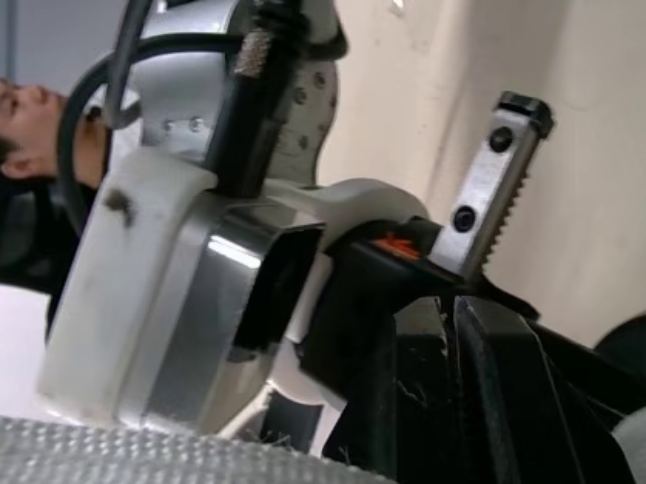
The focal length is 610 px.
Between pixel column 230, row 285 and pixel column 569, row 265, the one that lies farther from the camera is pixel column 569, row 265.
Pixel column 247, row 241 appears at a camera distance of ten centimetres.
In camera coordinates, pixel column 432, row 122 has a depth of thirty centimetres.
